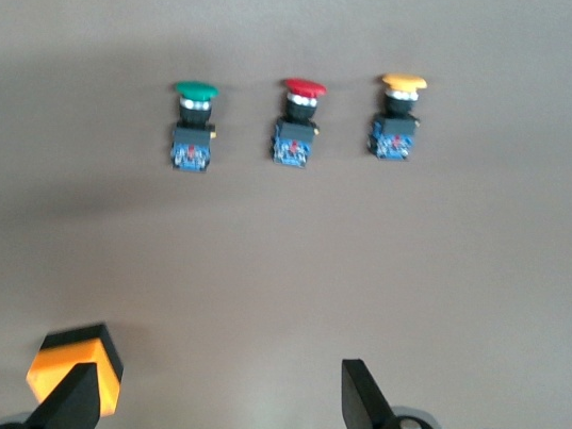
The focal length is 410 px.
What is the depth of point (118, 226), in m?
0.433
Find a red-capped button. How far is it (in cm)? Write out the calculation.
Position in the image: (300, 87)
Edges: (286, 84), (327, 92)
Span in the image = sqrt((327 - 286)^2 + (92 - 84)^2) = 42 px
Real span: about 3.7 cm
Depth = focal length * real span / span in the image = 410 * 3.7 / 42 = 36.1 cm
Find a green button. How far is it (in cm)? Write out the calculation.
Position in the image: (196, 91)
Edges: (178, 91), (217, 91)
Span in the image = 217 - 178 = 39 px
Real span: about 3.4 cm
Depth = focal length * real span / span in the image = 410 * 3.4 / 39 = 35.7 cm
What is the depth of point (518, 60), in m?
0.405
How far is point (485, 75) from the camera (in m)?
0.408
